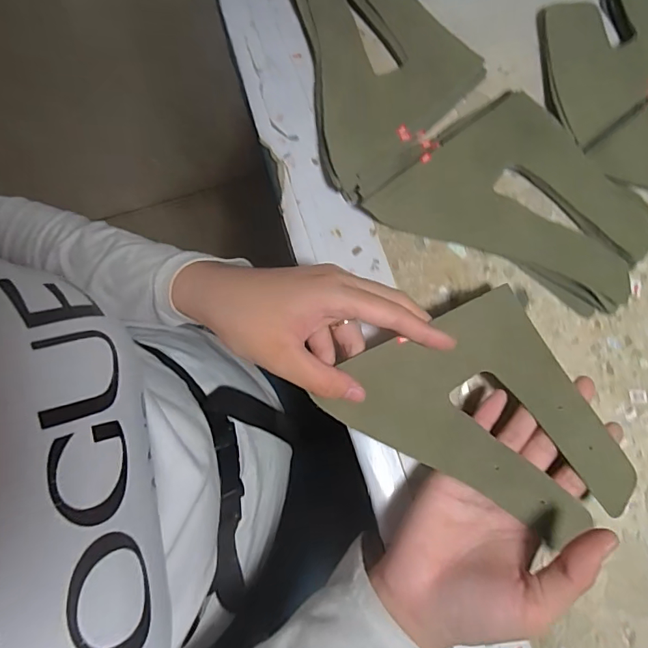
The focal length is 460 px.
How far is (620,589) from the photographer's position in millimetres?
280

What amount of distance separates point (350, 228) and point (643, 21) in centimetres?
27.4

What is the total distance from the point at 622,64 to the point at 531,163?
112mm

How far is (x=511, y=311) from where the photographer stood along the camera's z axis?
0.918 ft

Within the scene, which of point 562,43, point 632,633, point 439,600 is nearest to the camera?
point 439,600

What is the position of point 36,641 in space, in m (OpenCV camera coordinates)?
(-0.093, 0.103, 0.173)

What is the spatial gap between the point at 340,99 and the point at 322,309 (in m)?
0.170

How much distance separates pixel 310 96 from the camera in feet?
1.101

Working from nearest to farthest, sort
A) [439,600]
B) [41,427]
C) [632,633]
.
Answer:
[41,427] → [439,600] → [632,633]

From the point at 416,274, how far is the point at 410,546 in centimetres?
16.4

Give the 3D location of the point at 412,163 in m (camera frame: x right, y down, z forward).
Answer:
(0.064, -0.115, 0.310)

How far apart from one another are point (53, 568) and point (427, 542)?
170 millimetres

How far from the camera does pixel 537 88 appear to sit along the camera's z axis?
317mm

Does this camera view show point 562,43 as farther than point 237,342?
Yes

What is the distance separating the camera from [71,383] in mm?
208

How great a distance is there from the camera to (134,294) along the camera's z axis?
0.289 meters

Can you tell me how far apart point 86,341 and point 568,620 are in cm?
30.9

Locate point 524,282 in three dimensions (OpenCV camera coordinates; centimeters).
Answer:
(14.2, -3.0, 30.8)

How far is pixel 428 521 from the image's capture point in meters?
0.258

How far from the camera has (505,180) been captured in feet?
1.025

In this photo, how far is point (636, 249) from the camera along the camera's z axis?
0.298 meters

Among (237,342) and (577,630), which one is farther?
(577,630)

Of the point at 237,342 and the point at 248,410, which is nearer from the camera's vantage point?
the point at 237,342
